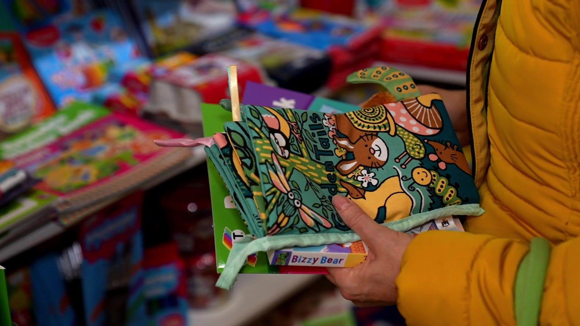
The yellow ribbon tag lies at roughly 0.68 meters from the camera.
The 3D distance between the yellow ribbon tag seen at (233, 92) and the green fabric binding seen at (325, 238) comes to 0.14 meters.
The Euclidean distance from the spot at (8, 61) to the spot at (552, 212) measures 0.68 meters.
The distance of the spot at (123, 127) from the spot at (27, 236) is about 0.20 meters.
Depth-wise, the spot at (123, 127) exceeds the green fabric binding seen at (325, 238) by 0.34 meters.
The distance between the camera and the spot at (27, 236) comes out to 0.82 meters.
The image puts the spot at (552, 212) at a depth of 0.62 meters.
